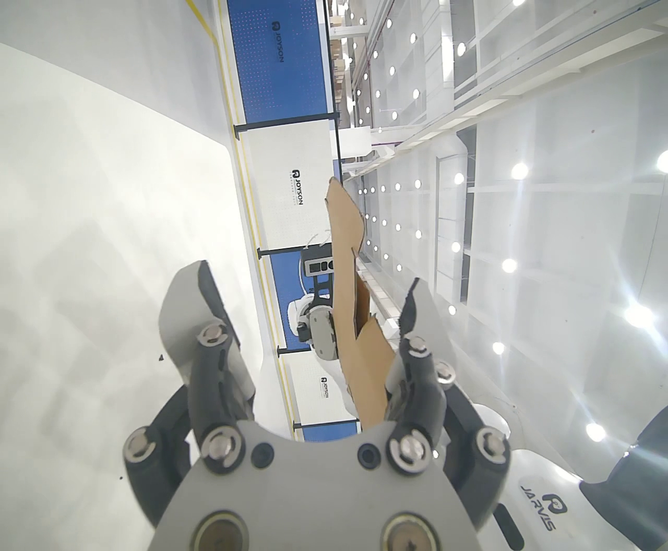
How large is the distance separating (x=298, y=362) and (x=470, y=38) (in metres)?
6.051

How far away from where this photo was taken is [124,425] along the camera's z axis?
0.215 meters

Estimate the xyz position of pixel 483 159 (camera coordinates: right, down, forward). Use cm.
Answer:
(313.8, -229.8, 461.8)

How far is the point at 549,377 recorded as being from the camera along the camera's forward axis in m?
3.795

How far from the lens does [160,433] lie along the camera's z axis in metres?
0.073

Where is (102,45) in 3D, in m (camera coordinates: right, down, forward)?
(-0.905, -0.980, 0.917)

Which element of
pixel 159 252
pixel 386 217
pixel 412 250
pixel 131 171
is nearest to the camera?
pixel 131 171

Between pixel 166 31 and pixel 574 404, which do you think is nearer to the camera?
pixel 166 31

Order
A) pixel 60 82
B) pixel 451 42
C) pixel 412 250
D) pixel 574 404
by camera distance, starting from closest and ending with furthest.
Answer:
pixel 60 82 < pixel 574 404 < pixel 451 42 < pixel 412 250

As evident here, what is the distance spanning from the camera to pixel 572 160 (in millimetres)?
3181

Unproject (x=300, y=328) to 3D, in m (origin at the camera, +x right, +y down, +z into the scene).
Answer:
(-0.025, 0.066, 0.341)

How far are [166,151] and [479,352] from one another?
20.812ft

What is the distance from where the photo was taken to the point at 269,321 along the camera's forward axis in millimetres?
3370

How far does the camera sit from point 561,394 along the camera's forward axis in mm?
3627

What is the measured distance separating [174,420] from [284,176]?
3120 millimetres

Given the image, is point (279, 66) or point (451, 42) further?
point (451, 42)

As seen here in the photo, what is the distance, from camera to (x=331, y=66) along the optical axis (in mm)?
2587

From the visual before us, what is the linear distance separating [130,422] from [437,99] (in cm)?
634.5

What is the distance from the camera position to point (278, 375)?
3.407 m

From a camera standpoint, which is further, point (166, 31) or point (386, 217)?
point (386, 217)

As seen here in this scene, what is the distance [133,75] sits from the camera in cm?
112.4

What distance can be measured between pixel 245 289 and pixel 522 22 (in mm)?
5264

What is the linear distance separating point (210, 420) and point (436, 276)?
6980 mm
